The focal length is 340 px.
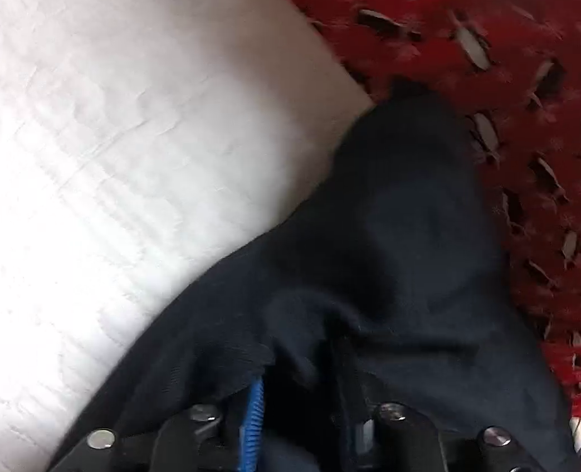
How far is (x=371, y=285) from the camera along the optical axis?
12.8 centimetres

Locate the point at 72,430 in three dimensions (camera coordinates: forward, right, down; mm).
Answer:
(98, -87, 74)

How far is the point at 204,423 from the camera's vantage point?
73 millimetres

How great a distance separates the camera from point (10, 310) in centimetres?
9.7

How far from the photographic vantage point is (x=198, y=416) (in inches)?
2.98

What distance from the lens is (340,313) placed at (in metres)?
0.124

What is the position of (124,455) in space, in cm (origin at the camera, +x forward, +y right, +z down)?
(6.2, -4.0, 5.1)

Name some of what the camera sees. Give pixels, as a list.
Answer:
- dark navy garment (386, 251)
- red blanket (565, 78)
- white quilted bed cover (52, 161)

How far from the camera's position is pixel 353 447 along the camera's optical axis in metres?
0.067

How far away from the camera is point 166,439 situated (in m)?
0.065

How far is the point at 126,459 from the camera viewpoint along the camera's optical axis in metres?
0.061
